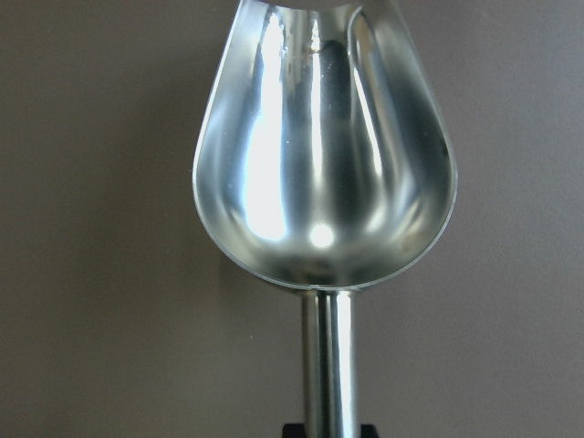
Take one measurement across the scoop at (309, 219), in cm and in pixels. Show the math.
Actual span ≈ 8.9 cm
Edge pixels: (201, 219), (447, 219)
Span in pixels = 447 − 201 = 246 px
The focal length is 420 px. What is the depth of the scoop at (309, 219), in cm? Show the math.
Distance = focal length × actual span / span in pixels = 420 × 8.9 / 246 = 15.2 cm
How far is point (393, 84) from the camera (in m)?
0.172
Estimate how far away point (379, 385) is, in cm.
21.6
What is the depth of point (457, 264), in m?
0.218
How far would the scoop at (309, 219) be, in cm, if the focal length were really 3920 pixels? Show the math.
Distance = focal length × actual span / span in pixels = 3920 × 8.9 / 246 = 141.8 cm
